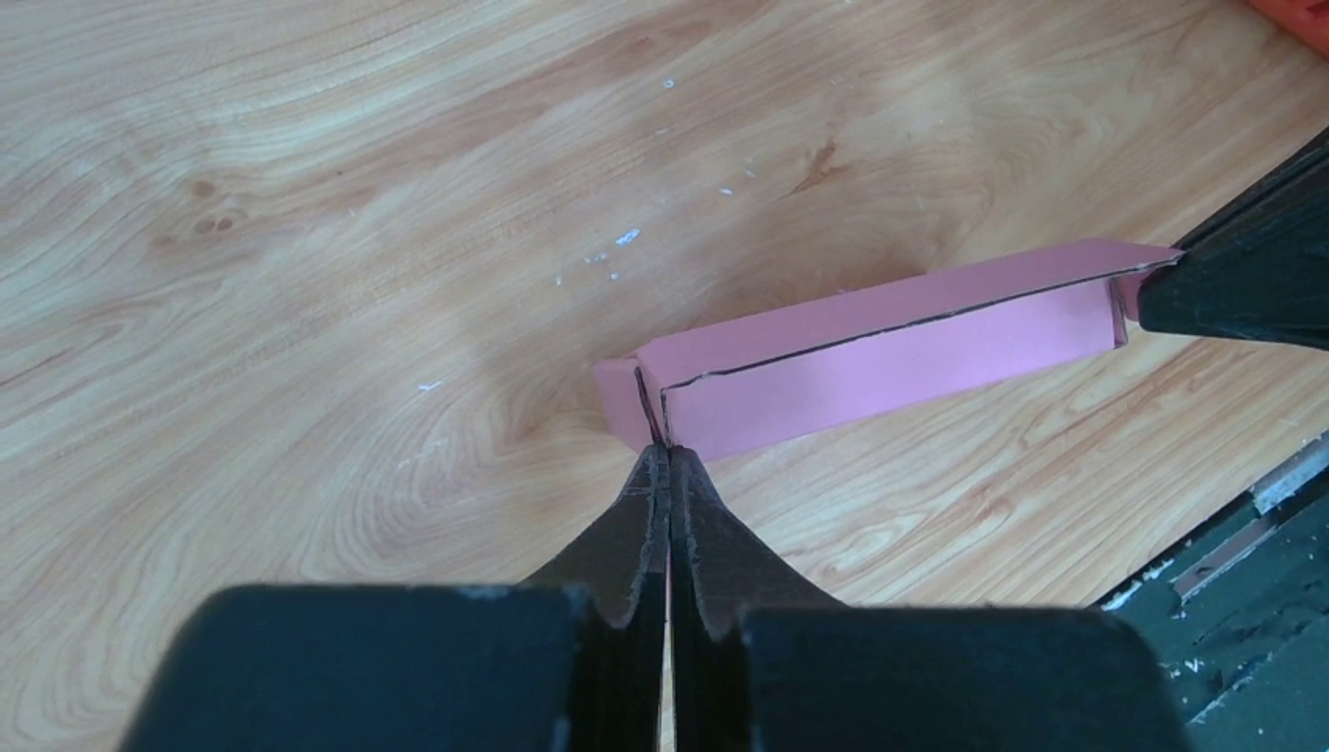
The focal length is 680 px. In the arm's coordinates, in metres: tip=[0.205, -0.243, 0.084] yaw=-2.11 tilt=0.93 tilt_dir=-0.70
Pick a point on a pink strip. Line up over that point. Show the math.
Pink strip: at (878, 357)
Where the gripper would land: (622, 439)
Gap right in the image ≈ 0.045 m
Gap up in the image ≈ 0.024 m
Image right, in the arm's axes = (cos(yaw), sin(yaw)) = (cos(-2.11), sin(-2.11)) = (-0.513, -0.858)
Image up, in the arm's axes = (-sin(yaw), cos(yaw)) = (0.858, -0.513)
Move = gap right · image right + gap up · image up = 0.045 · (-0.513, -0.858) + 0.024 · (0.858, -0.513) = (-0.002, -0.051) m
Target = tip + move = (0.205, -0.243) + (-0.002, -0.051) = (0.203, -0.294) m
Length of the move = √((-0.002)² + (-0.051)²) = 0.051 m
Lined up before the move (within 0.02 m)? 0.051 ≥ 0.02, so no
